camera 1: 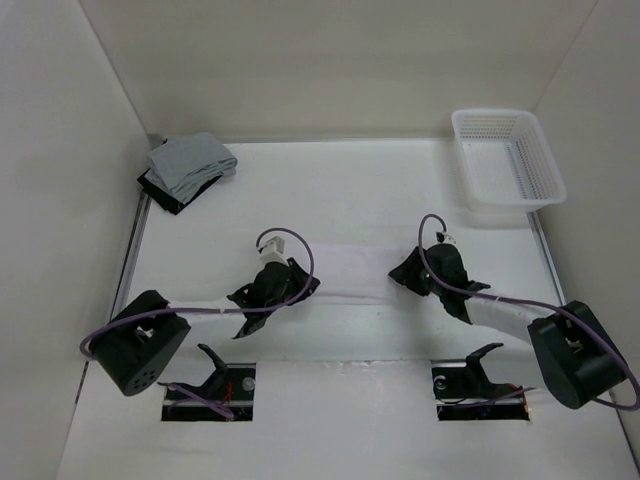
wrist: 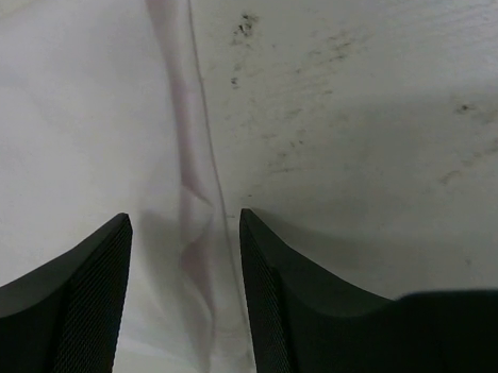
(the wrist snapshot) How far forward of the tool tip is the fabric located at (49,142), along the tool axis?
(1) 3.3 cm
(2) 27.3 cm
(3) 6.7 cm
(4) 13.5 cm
3
